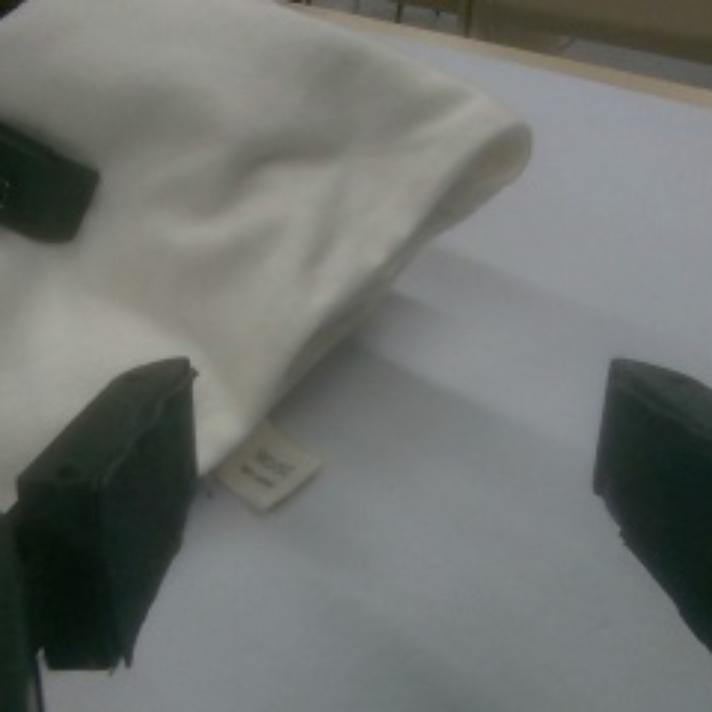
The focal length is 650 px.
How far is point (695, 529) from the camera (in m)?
0.076
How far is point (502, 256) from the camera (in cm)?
26.4
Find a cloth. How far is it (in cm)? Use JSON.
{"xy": [292, 155], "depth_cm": 18.4}
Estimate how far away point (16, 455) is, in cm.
16.6
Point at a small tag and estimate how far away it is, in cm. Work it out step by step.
Pixel: (268, 467)
Edges: (242, 494), (294, 442)
Apparent span = √((294 - 242)² + (494 - 442)²) = 74 px
Actual span ≈ 2.2 cm
Distance = focal length × actual span / apparent span = 650 × 2.2 / 74 = 19.3 cm
